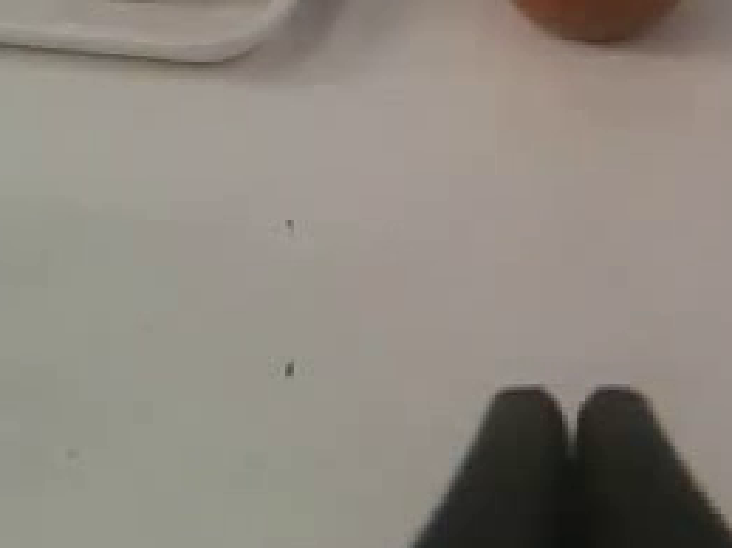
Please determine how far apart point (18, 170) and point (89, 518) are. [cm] 14.1 centimetres
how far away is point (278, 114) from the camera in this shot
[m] 0.448 metres
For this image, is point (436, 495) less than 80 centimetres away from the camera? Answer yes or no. Yes
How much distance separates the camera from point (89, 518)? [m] 0.328 metres
